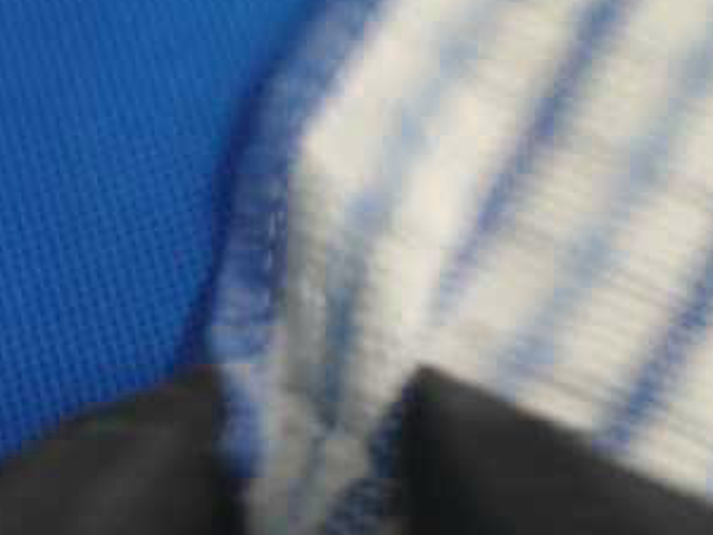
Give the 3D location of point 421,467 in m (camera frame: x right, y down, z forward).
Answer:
(0.006, 0.018, 0.135)

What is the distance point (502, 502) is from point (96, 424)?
4.2 centimetres

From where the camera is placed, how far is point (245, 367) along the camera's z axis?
0.158 metres

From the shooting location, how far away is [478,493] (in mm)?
112

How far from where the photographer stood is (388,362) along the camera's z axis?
0.154 m

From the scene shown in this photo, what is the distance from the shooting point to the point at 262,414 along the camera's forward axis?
15.5cm

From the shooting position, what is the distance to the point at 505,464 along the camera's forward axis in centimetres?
12.0

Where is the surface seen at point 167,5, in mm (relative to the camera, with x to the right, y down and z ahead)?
(-22, -30, 176)

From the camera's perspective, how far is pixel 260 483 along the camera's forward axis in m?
0.153

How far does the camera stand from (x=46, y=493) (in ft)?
0.372

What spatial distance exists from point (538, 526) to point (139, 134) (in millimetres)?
81

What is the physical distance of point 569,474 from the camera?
0.388ft

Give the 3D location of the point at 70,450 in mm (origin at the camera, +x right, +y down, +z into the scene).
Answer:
(-24, 15, 124)

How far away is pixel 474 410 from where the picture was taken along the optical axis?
13.5cm
